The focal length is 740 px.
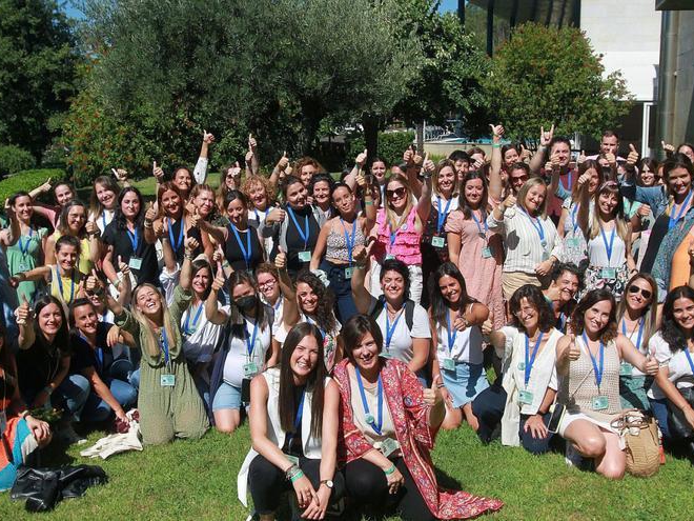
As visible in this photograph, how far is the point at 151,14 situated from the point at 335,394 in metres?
10.6

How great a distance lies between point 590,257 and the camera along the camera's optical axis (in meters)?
6.30

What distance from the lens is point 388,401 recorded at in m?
4.22

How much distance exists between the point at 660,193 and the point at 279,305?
4283 millimetres

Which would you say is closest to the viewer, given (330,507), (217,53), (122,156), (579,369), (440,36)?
(330,507)

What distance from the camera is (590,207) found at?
638 cm

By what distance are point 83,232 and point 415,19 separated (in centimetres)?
1981

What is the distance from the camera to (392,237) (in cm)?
674

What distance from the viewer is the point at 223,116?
13012mm

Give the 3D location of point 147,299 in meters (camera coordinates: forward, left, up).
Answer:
(5.64, 1.51, -0.29)

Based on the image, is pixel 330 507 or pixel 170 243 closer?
pixel 330 507

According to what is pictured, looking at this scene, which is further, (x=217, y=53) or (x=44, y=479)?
(x=217, y=53)

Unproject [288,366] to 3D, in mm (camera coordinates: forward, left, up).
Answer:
(4117, 324, -592)

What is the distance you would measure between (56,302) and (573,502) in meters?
3.93

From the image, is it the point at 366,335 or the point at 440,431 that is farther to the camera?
the point at 440,431

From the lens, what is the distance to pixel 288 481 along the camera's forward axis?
4.04 m

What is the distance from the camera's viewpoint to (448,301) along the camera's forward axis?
18.5ft

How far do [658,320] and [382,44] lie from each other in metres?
10.2

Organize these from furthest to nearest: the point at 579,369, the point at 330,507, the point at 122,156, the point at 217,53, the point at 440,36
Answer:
1. the point at 440,36
2. the point at 122,156
3. the point at 217,53
4. the point at 579,369
5. the point at 330,507

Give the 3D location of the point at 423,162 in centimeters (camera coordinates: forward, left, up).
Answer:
(790, -82, 105)

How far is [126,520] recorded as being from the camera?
15.0 ft

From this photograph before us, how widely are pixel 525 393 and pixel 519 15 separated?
189ft

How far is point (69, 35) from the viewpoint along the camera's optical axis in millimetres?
36885
